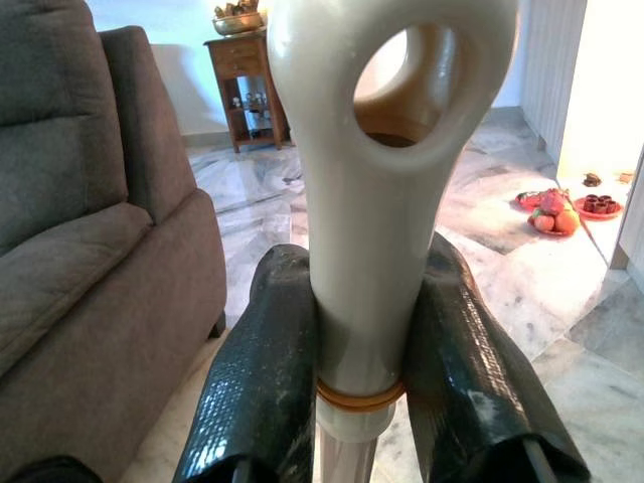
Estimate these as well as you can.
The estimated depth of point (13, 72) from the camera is 80.8 centimeters.
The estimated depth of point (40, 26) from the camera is 79.5 centimeters.
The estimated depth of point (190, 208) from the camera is 101.2 centimeters.
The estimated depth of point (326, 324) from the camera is 7.8 centimeters.
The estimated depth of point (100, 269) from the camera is 78.4 centimeters.
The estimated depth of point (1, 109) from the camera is 82.4 centimeters.
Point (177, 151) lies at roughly 98.2 centimeters from the camera.
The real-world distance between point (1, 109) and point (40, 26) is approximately 18.3 centimeters.
